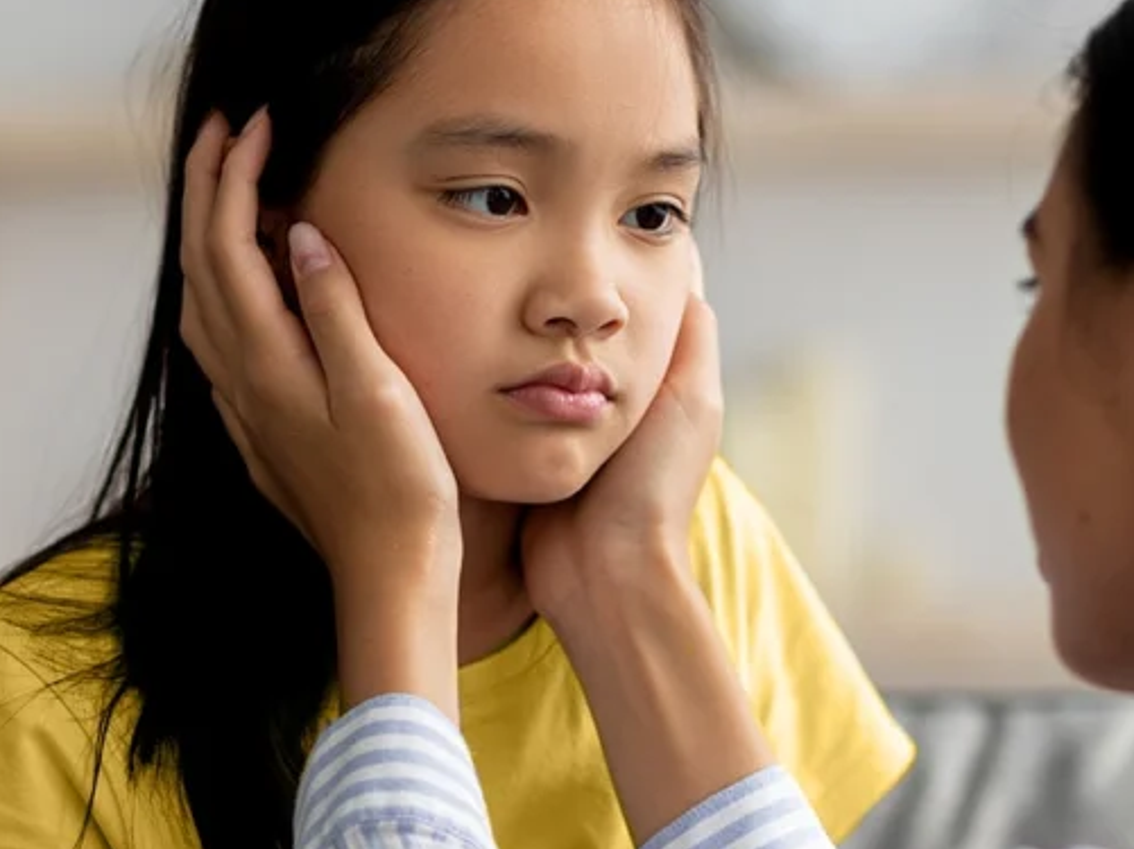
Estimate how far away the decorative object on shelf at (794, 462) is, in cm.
324.8
